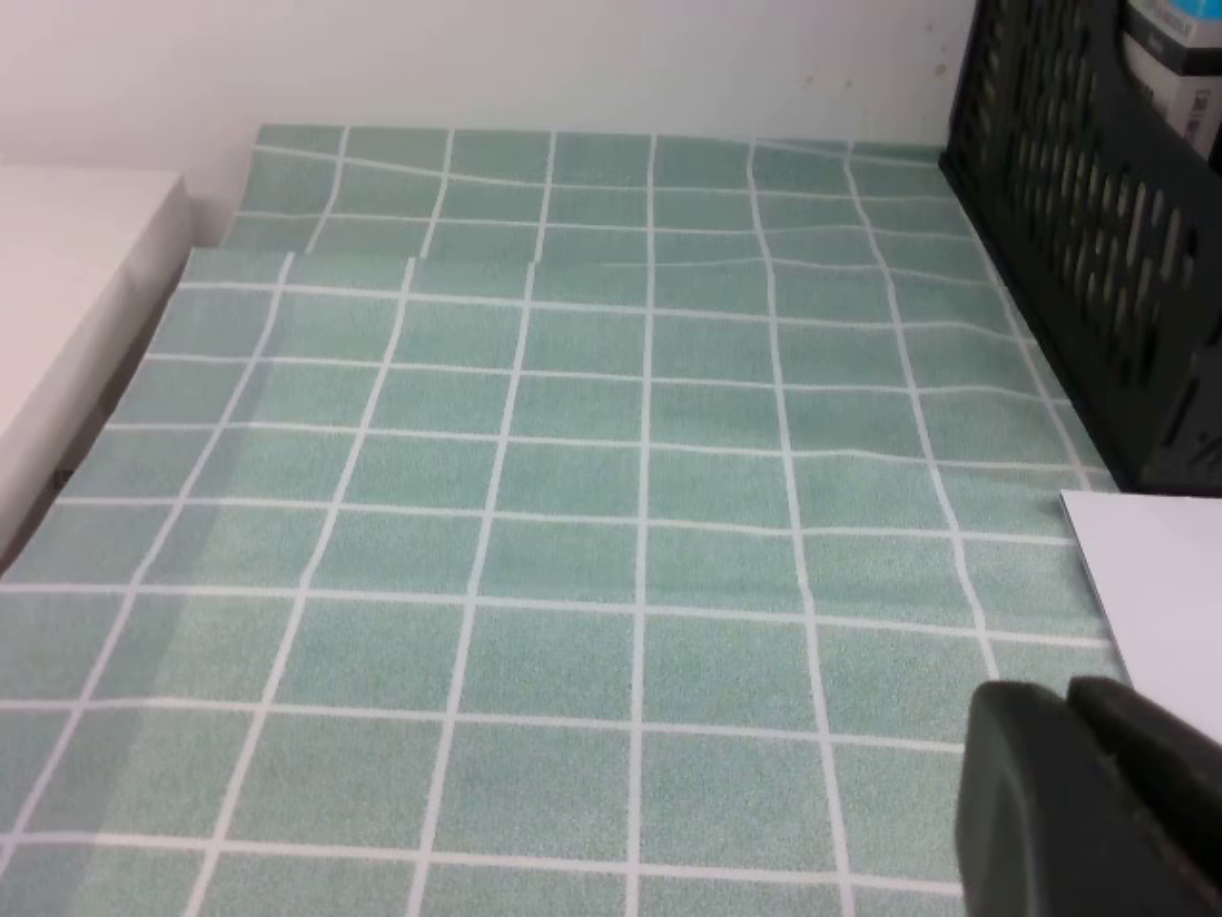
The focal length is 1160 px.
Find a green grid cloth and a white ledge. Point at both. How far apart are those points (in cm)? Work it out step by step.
Green grid cloth: pixel (575, 480), depth ≈ 37.4 cm
White ledge: pixel (58, 287), depth ≈ 44.4 cm
Gap across the image ≈ 21.1 cm
Depth gap = 44.4 - 37.4 = 7.0 cm
Distance = √(gap across the image² + depth gap²) = √(21.1² + 7.0²) = 22.2 cm
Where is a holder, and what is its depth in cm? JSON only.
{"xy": [1070, 230], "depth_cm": 42.1}
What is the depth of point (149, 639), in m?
0.316
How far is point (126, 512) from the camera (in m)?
0.353
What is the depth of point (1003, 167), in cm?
48.4
